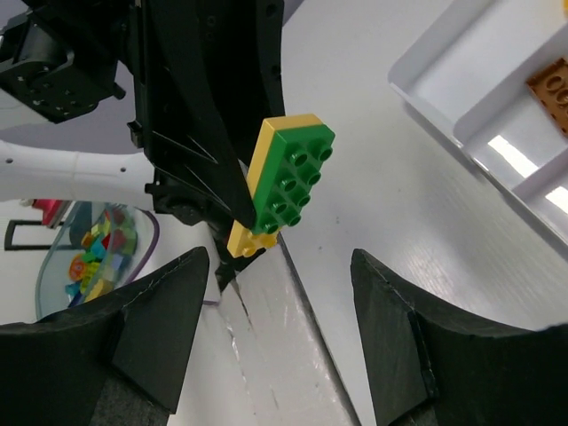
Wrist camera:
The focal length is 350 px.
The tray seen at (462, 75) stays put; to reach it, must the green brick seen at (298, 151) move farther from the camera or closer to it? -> farther
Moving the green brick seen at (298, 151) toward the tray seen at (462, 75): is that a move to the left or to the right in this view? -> right
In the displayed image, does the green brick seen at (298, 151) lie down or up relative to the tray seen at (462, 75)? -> down
